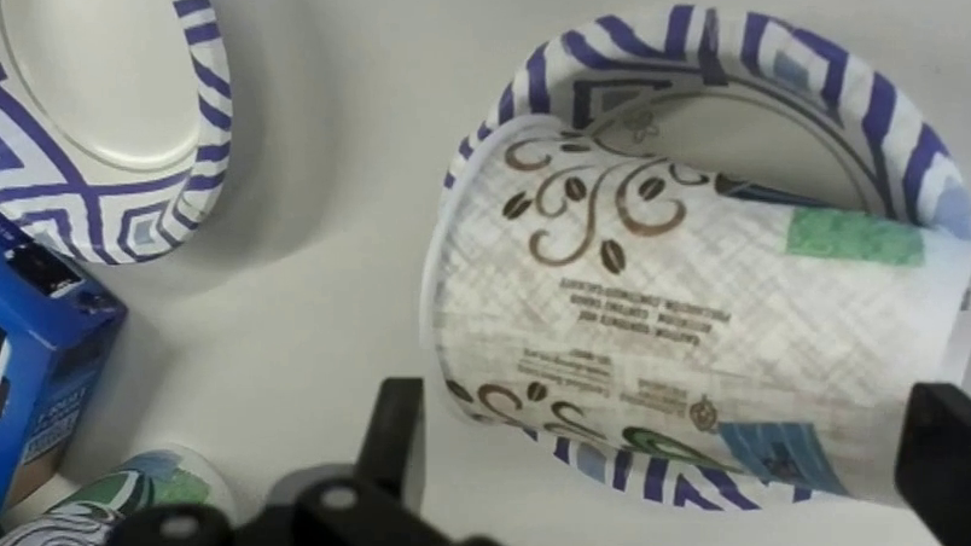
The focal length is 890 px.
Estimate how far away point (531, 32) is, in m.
0.27
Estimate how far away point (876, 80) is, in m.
0.20
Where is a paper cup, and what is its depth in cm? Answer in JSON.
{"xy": [681, 309], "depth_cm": 18.5}
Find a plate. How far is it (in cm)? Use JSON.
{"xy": [903, 146], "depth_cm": 20.5}
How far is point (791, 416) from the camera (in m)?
0.18
